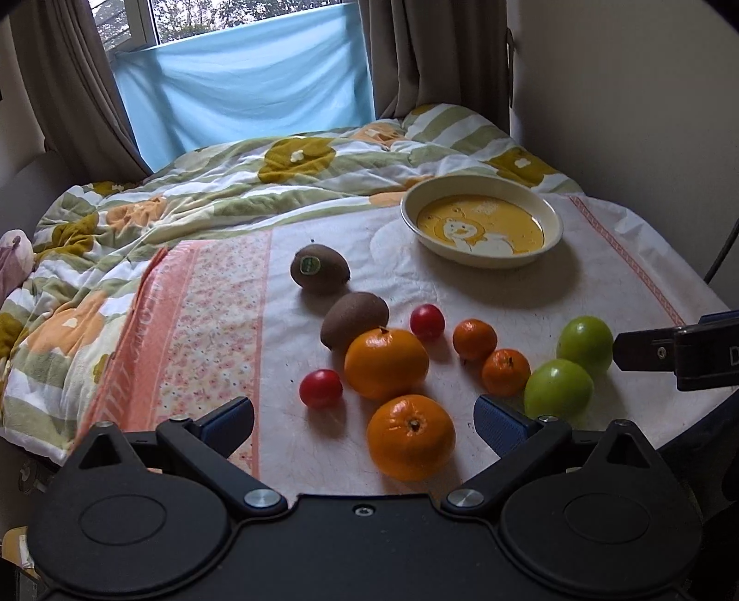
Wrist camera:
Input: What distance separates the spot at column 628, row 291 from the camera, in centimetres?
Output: In this image, the depth of the spot at column 628, row 291 is roughly 31.5 centimetres.
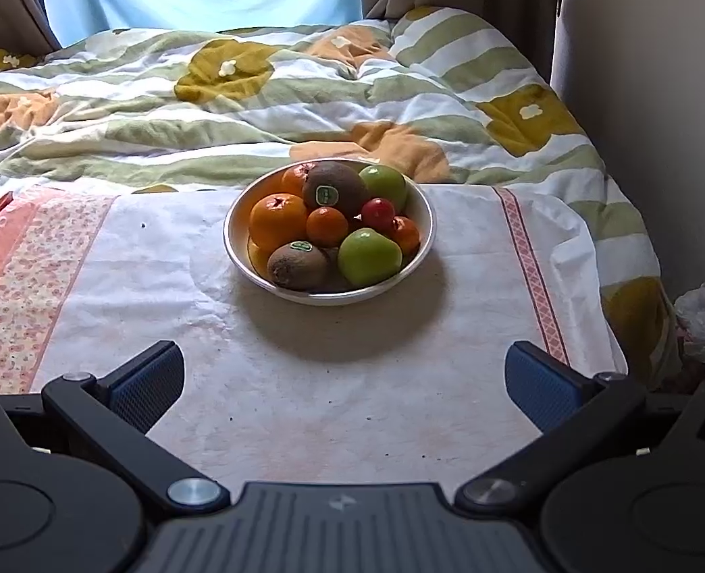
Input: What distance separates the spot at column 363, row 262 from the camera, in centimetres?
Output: In this image, the depth of the spot at column 363, row 262 is roughly 41.5 centimetres.
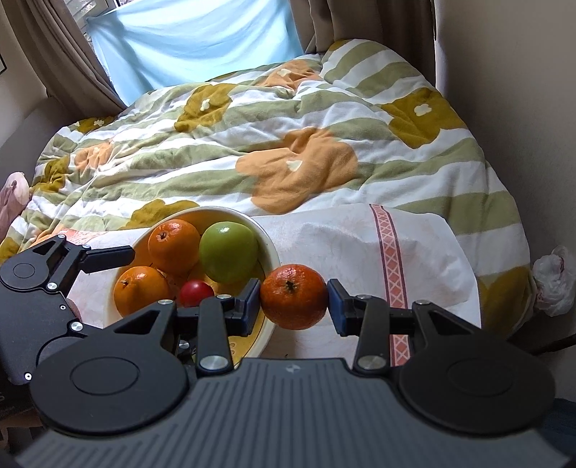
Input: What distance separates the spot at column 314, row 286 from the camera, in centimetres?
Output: In this image, the depth of the spot at column 314, row 286 is roughly 12.5 centimetres.
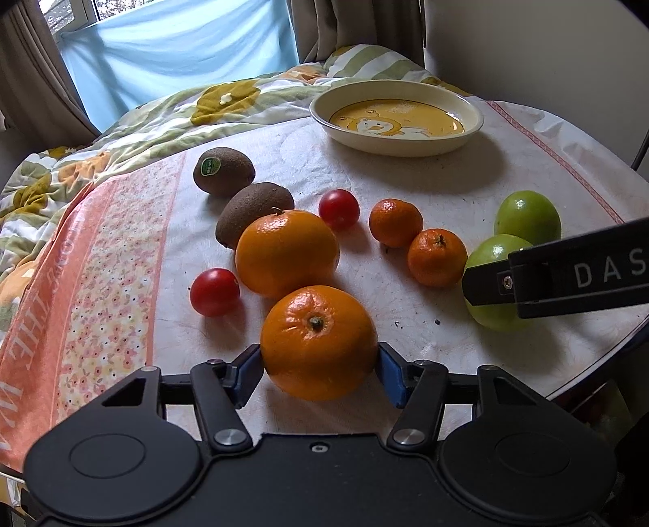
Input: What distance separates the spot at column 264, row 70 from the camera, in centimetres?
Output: In this image, the depth of the spot at column 264, row 70 is roughly 123.7 centimetres.
